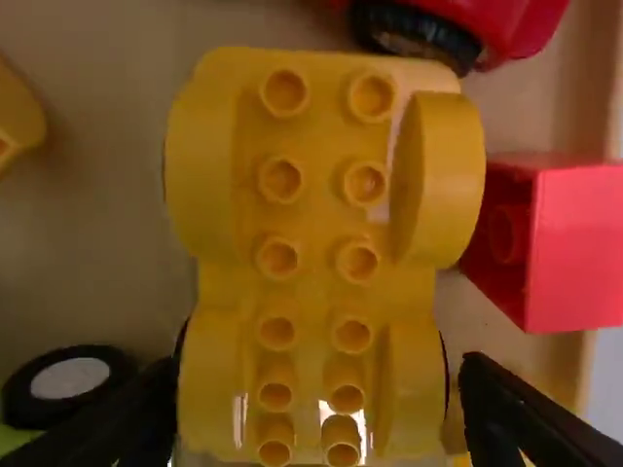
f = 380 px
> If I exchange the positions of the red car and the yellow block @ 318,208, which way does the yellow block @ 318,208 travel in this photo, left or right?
right
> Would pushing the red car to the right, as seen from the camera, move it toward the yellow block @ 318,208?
no
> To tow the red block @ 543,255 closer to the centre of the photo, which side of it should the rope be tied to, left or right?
left
